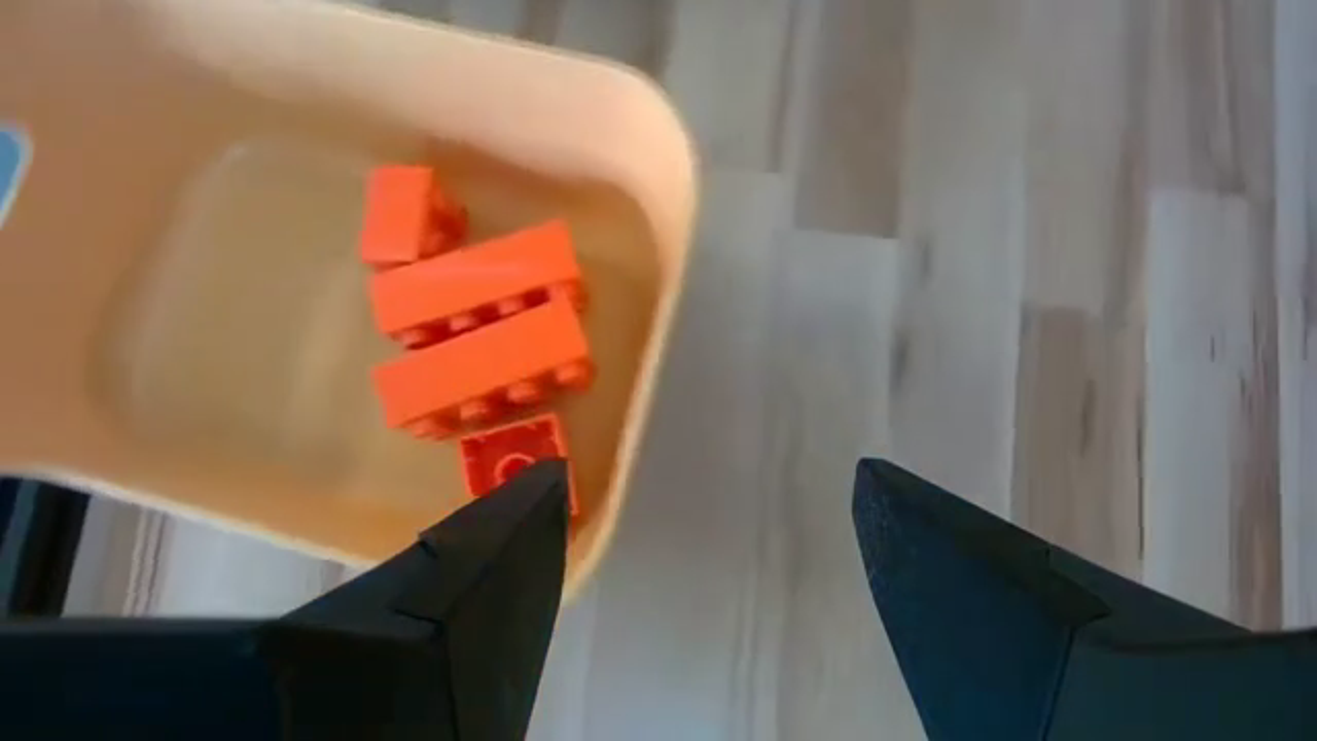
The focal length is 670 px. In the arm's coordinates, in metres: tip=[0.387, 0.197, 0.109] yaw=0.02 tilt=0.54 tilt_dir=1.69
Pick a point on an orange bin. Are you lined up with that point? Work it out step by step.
Orange bin: at (212, 114)
Spot straight below the gripper: (716, 499)
Offset right in the picture ≈ -0.174 m
Offset up in the picture ≈ 0.134 m
Picture right, in the arm's axes = (cos(yaw), sin(yaw)) = (cos(0.02), sin(0.02)) = (1.000, 0.020)
Picture up, in the arm's axes = (-sin(yaw), cos(yaw)) = (-0.020, 1.000)
Move = offset right × picture right + offset up × picture up = -0.174 × (1.000, 0.020) + 0.134 × (-0.020, 1.000) = (-0.177, 0.131) m
New position = tip + move = (0.387, 0.197) + (-0.177, 0.131) = (0.210, 0.328) m
Length of the move = √((-0.177)² + 0.131²) = 0.220 m
Lined up (within 0.02 m)? 0.220 ≥ 0.02, so no
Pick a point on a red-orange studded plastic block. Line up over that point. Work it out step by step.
Red-orange studded plastic block: at (464, 289)
Spot straight below the gripper: (716, 499)
Offset right in the picture ≈ -0.078 m
Offset up in the picture ≈ 0.065 m
Picture right, in the arm's axes = (cos(yaw), sin(yaw)) = (cos(0.02), sin(0.02)) = (1.000, 0.020)
Picture up, in the arm's axes = (-sin(yaw), cos(yaw)) = (-0.020, 1.000)
Move = offset right × picture right + offset up × picture up = -0.078 × (1.000, 0.020) + 0.065 × (-0.020, 1.000) = (-0.079, 0.063) m
New position = tip + move = (0.387, 0.197) + (-0.079, 0.063) = (0.308, 0.260) m
Length of the move = √((-0.079)² + 0.063²) = 0.101 m
Lined up already (within 0.02 m)? 0.101 ≥ 0.02, so no
